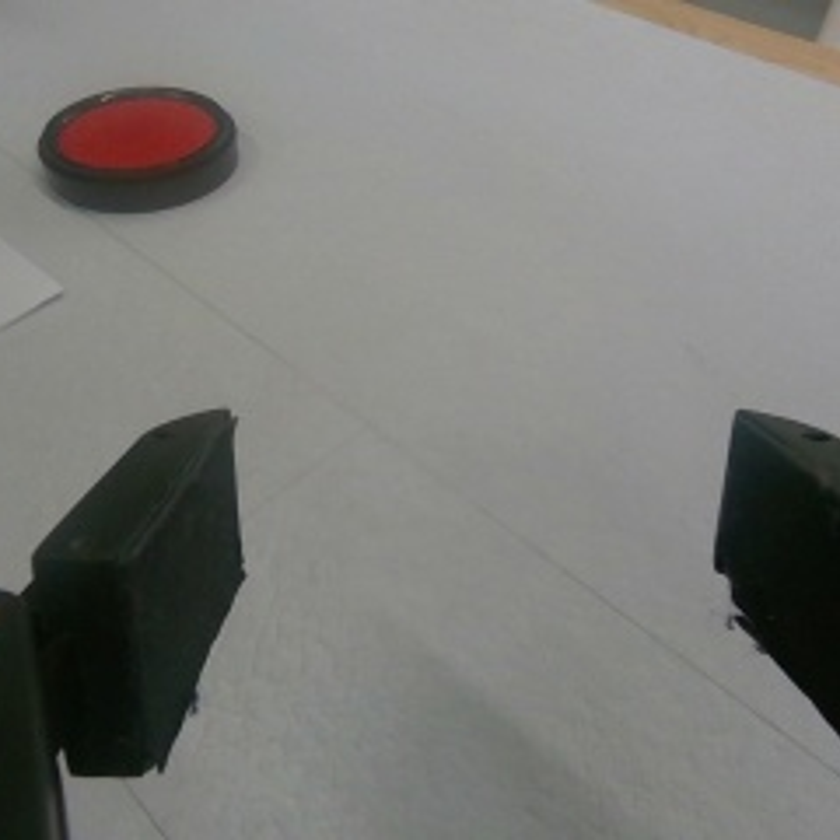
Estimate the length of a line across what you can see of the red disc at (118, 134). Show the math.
True span ≈ 5.5 cm
Opposite edges: (61, 134), (215, 134)
Span in pixels = 215 − 61 = 154 px
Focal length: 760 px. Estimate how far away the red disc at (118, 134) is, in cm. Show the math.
Distance = focal length × true span / span in pixels = 760 × 5.5 / 154 = 27.1 cm
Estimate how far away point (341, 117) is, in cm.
30.9
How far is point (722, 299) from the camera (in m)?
0.236
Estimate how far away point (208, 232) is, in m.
0.252
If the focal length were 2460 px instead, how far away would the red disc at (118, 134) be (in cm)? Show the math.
Distance = focal length × true span / span in pixels = 2460 × 5.5 / 154 = 87.9 cm
